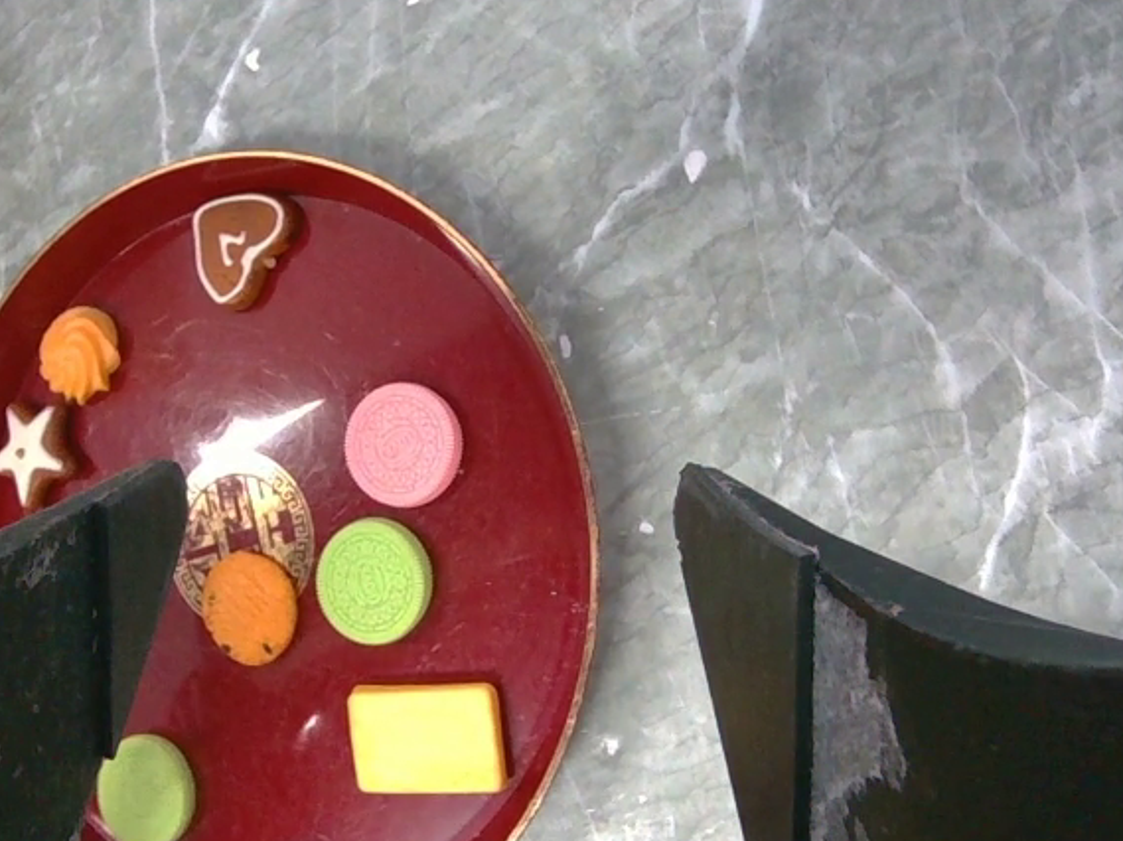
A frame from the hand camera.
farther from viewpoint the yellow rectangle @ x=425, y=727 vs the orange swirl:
orange swirl
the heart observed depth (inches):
13.5
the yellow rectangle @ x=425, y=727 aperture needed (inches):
1.4
